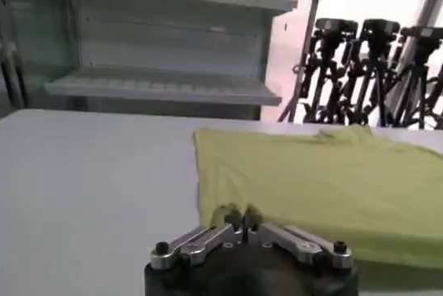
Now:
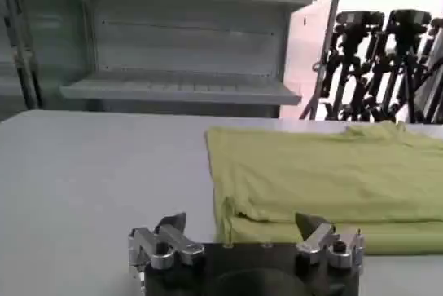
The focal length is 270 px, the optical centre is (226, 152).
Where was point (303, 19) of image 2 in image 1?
[284, 25]
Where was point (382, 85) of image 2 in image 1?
[356, 88]
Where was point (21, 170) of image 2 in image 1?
[26, 168]
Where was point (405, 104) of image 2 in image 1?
[377, 106]
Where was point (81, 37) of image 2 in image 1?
[65, 33]
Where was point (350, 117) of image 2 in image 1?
[326, 118]
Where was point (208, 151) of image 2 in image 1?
[196, 151]
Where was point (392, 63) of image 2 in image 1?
[365, 68]
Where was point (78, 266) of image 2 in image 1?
[92, 250]
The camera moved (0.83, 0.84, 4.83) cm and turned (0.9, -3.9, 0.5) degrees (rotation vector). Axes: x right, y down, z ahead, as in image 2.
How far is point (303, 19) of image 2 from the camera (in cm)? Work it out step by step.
Same point in image 1: (284, 25)
Lens distortion: small
Without the rotation = (284, 25) rotated by (-0.9, 3.9, -0.5) degrees = (302, 27)
Parallax in y = 27 - 19 = 8 px, too small to triangulate
Depth by eye ≈ 133.9 cm
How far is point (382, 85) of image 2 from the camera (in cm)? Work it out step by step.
Same point in image 1: (356, 88)
Lens distortion: small
Without the rotation = (356, 88) rotated by (-0.9, 3.9, -0.5) degrees = (378, 89)
Parallax in x = 378 - 382 = -4 px, too small to triangulate
Depth by eye ≈ 127.0 cm
